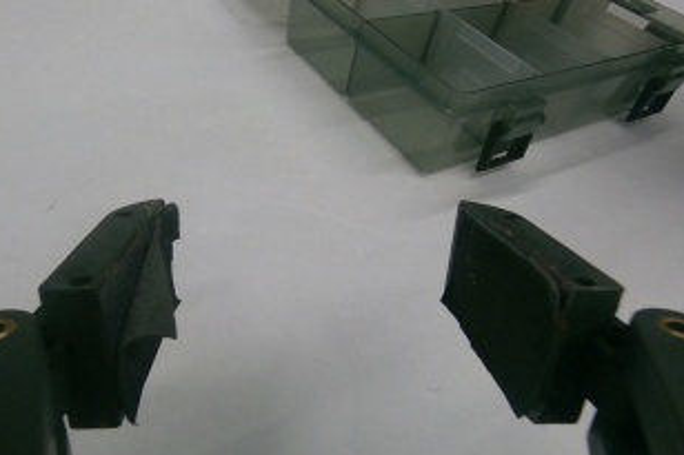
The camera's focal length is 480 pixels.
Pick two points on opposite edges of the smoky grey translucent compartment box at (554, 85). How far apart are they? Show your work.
True size ≈ 18.2 cm
Edges: (332, 85), (678, 85)
Size in the image = 678 - 332 = 346 px
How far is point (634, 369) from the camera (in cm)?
6.7
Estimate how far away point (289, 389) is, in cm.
14.3
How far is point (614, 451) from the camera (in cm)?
6.9
